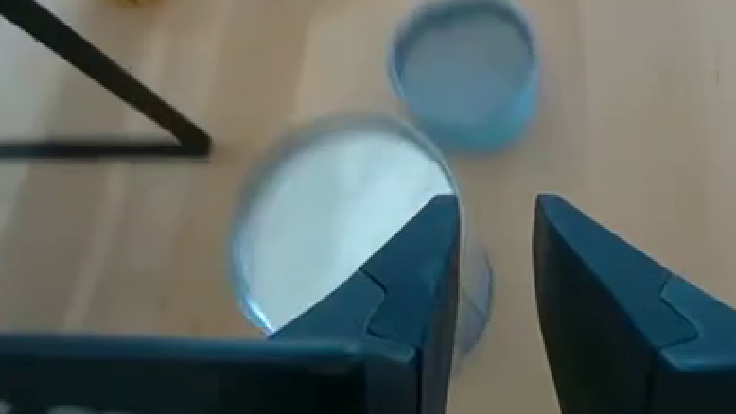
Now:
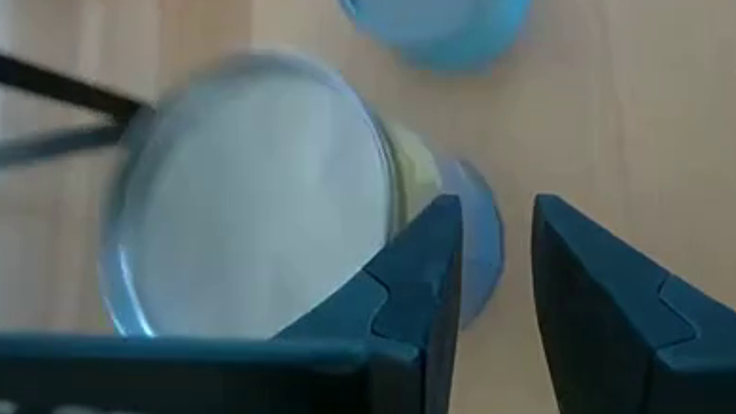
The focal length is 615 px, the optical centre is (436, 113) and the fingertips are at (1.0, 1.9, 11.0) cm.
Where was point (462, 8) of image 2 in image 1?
[487, 105]
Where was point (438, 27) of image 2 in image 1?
[467, 115]
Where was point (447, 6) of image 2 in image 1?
[475, 101]
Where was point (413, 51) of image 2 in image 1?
[444, 131]
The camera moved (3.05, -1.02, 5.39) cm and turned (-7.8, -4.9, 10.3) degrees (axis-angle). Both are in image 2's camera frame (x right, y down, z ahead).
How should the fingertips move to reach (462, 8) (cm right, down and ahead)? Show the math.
Match in image 1: (487, 105)
Lens distortion: small
Corrected for the turn = (487, 105) rotated by (7.8, 4.9, -10.3) degrees = (531, 6)
Shift in x = 531 - 462 = 69 px
Pixels from centre = 531 - 436 = 95 px
Depth = (focal length * move right - pixels from centre * move ahead) / shift = (615 * 3.05 - 95 * 5.39) / 69 = (1875.75 - 512.05) / 69 = 1363.7 / 69 = 19.8 cm
Right of the camera = (x - centre x) * depth / focal length = (462 - 436) * 19.8 / 615 = 0.8 cm
Down from the camera = (y - centre y) * depth / focal length = (8 - 113) * 19.8 / 615 = -3.4 cm
From the fingertips = (right, down, depth) - fingertips = (0.8, -3.4, 19.8) - (1.0, 1.9, 11.0) = (-0.2, -5.3, 8.8) cm
Is that point where the fingertips would close? no
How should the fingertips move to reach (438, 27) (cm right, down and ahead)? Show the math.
Match in image 1: (467, 115)
Lens distortion: small
Corrected for the turn = (467, 115) rotated by (7.8, 4.9, -10.3) degrees = (513, 20)
Shift in x = 513 - 438 = 75 px
Pixels from centre = 513 - 436 = 77 px
Depth = (focal length * move right - pixels from centre * move ahead) / shift = (615 * 3.05 - 77 * 5.39) / 75 = (1875.75 - 415.03) / 75 = 1460.72 / 75 = 19.5 cm
Right of the camera = (x - centre x) * depth / focal length = (438 - 436) * 19.5 / 615 = 0.1 cm
Down from the camera = (y - centre y) * depth / focal length = (27 - 113) * 19.5 / 615 = -2.7 cm
From the fingertips = (right, down, depth) - fingertips = (0.1, -2.7, 19.5) - (1.0, 1.9, 11.0) = (-0.9, -4.6, 8.5) cm
Is that point where the fingertips would close? no
